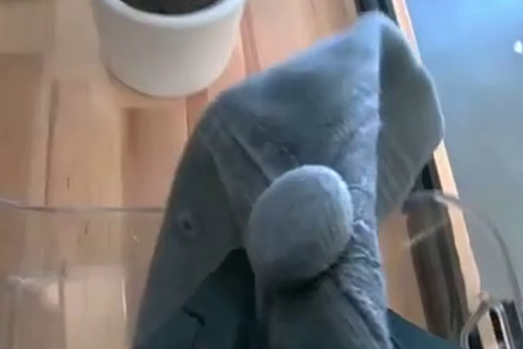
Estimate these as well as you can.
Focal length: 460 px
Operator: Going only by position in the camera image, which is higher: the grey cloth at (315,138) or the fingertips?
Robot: In the camera image, the grey cloth at (315,138) appears higher than the fingertips.
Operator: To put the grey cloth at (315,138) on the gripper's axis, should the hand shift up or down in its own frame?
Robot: Go up.
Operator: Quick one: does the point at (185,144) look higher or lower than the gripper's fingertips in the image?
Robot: The point at (185,144) is higher in the image.
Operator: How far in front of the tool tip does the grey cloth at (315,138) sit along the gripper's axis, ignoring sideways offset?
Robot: 7 millimeters in the pointing direction.
